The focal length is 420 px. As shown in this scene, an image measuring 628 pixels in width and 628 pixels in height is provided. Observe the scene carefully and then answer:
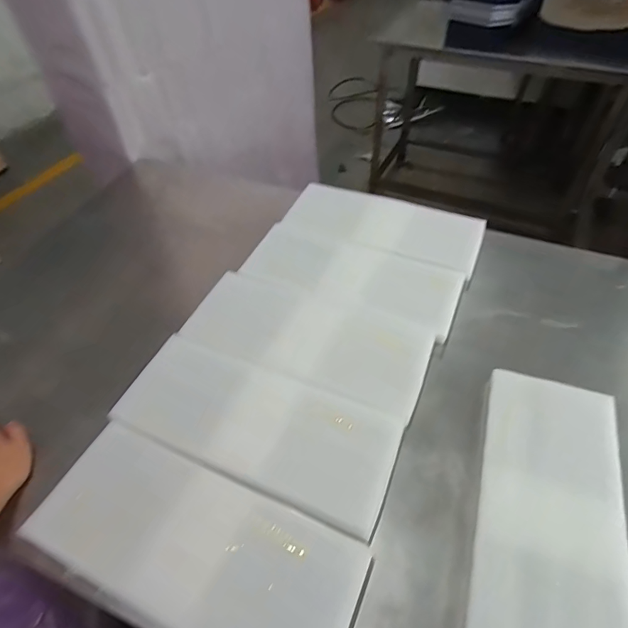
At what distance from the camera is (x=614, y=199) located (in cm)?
181.5

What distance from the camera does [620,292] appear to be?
0.76 meters

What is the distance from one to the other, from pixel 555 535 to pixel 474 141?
2.52m

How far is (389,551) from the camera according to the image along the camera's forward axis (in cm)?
49.6

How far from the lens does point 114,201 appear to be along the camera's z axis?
0.94 meters

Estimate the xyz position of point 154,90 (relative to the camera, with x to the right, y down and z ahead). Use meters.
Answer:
(-0.386, -0.541, 1.012)

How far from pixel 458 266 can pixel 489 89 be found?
205.4cm

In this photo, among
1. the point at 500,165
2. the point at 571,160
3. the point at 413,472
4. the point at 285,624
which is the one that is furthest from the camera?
the point at 500,165

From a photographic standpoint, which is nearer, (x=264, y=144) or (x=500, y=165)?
(x=264, y=144)

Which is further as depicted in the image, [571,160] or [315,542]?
[571,160]

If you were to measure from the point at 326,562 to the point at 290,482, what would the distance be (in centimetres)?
10.1

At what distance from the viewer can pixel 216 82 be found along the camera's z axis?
3.706 ft

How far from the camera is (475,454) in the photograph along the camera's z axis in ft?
1.82

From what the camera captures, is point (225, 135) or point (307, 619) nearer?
point (307, 619)

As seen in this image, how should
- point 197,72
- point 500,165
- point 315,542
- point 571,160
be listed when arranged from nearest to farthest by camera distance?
point 315,542 < point 197,72 < point 571,160 < point 500,165

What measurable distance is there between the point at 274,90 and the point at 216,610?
128.3 cm

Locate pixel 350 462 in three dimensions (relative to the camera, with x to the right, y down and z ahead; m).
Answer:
(0.048, 0.195, 0.548)

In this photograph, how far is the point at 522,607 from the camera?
1.429 ft

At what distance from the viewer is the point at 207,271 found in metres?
0.88

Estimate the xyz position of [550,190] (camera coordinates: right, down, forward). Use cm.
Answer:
(128.0, -66.8, 226.2)

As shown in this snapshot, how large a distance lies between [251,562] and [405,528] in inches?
7.41

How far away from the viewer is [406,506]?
1.723ft

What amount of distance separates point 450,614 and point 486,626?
0.122 ft
